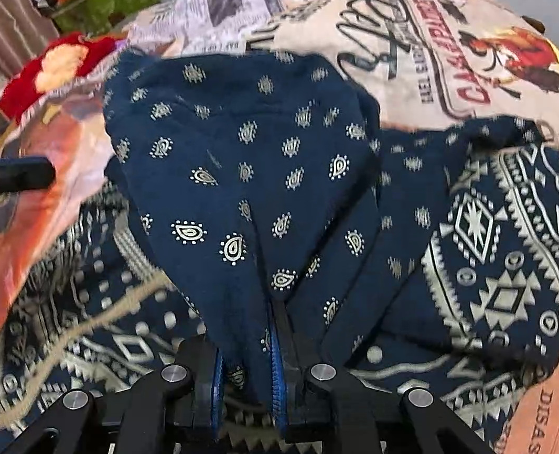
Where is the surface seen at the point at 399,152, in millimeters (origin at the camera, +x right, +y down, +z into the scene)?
(81, -50, 202)

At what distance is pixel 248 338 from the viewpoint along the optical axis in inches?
3.74

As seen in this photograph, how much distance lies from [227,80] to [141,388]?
151 mm

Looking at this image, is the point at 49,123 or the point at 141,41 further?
the point at 141,41

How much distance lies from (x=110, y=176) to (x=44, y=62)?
0.494 meters

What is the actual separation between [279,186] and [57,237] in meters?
0.313

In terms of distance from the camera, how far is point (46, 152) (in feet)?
1.153

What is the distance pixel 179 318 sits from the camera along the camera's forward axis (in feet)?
0.570

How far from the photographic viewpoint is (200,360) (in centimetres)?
8.2

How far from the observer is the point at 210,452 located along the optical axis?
0.339 ft

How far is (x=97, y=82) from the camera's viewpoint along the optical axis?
1.451 ft

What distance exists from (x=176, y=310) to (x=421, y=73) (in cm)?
31.3

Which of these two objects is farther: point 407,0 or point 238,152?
point 407,0

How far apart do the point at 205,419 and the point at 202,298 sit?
0.137ft

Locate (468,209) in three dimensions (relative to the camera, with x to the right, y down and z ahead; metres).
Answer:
(0.115, -0.010, 0.171)

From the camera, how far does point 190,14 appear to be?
1.698 feet

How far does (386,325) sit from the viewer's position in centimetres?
15.3

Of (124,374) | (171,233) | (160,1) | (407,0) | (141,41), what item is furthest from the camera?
(160,1)

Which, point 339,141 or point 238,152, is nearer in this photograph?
point 238,152

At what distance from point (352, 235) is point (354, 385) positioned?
0.272 ft

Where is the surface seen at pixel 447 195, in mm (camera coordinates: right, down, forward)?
(106, -19, 182)

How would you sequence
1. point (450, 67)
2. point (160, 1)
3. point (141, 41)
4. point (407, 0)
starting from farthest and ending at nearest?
point (160, 1), point (141, 41), point (407, 0), point (450, 67)

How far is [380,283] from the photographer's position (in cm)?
14.7
